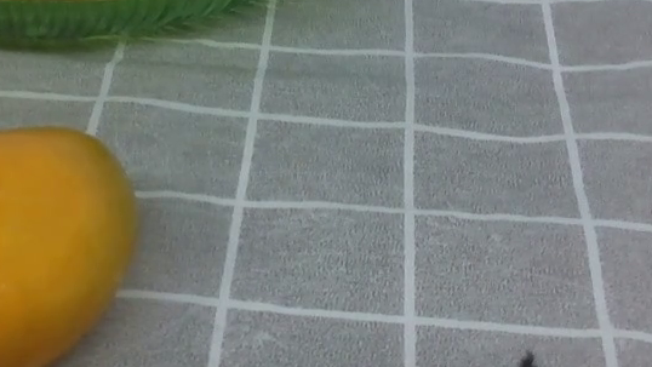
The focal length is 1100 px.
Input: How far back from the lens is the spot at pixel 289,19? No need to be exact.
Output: 38 cm.
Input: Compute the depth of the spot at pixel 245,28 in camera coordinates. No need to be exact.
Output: 38 cm.
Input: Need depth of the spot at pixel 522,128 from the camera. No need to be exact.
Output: 35 cm.
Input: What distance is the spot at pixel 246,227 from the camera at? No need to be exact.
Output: 31 cm.
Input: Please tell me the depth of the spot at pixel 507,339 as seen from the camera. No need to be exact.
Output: 28 cm.
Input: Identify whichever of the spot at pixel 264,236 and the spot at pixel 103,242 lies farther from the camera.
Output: The spot at pixel 264,236.
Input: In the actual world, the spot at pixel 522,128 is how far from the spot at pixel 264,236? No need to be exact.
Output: 9 cm.
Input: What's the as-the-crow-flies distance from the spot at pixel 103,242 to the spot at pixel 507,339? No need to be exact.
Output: 11 cm.
